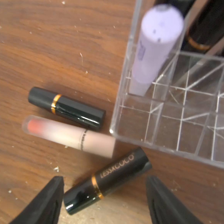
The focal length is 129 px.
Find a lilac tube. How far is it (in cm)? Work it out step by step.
Location: (155, 45)
Edge pixels: (137, 42), (167, 57)
Size in the image = √((167 − 137)² + (57 − 42)²) = 34 px
Physical size ≈ 1.8 cm
Depth = focal length × physical size ÷ size in the image = 129 × 1.8 ÷ 34 = 6.8 cm
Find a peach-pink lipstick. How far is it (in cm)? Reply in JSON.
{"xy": [70, 135], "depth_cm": 12.3}
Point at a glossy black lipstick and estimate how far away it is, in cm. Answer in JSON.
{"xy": [107, 181], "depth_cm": 10.9}
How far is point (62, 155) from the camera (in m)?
0.14
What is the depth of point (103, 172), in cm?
11.3
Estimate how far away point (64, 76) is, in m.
0.16
